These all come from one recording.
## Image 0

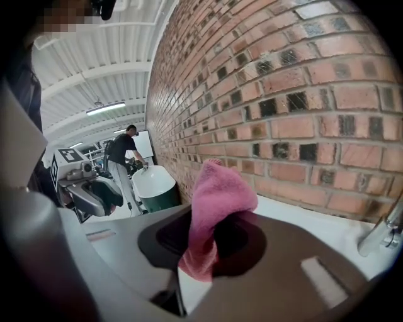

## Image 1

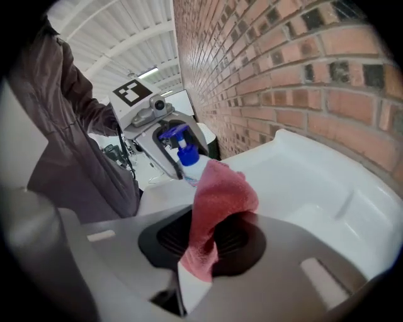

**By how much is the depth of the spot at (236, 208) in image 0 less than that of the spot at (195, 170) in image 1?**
5.7 cm

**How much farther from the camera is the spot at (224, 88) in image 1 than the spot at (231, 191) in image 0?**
46.4 cm

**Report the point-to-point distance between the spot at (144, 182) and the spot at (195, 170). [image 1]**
about 255.4 cm

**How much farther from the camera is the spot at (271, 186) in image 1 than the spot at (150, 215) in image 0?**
11.6 cm

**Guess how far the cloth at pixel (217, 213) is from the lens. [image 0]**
about 7.4 cm

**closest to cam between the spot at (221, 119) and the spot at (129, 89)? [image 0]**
the spot at (221, 119)

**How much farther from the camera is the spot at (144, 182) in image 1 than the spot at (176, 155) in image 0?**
114.7 cm

